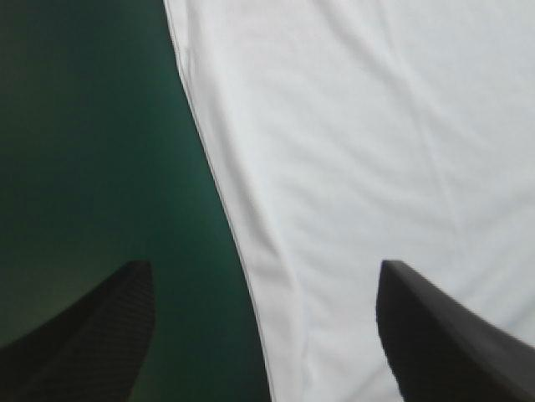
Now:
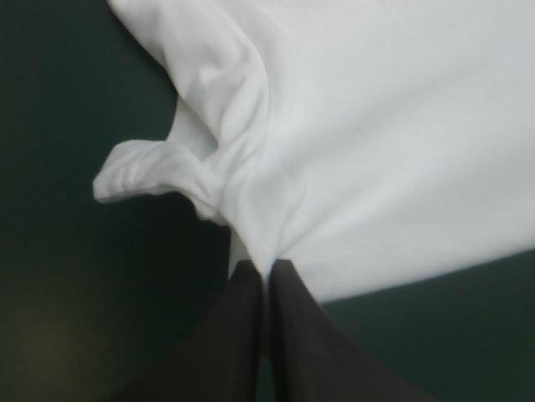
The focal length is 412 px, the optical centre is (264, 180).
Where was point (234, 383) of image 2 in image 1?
on the gripper
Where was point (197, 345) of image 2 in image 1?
on the gripper
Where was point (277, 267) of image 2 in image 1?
on the gripper
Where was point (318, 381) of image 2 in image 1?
on the gripper
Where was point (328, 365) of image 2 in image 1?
on the gripper
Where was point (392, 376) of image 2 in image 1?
on the gripper
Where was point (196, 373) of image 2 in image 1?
on the gripper
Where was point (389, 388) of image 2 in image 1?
on the gripper
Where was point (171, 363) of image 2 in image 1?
on the gripper
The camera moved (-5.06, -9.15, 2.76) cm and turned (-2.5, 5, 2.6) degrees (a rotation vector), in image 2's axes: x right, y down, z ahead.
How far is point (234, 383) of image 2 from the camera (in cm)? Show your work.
Match in image 1: it moves with the camera, so can't triangulate
Depth by eye ~ 6.2 cm
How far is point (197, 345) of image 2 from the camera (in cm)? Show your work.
Match in image 1: it moves with the camera, so can't triangulate
Depth by eye ~ 7.5 cm
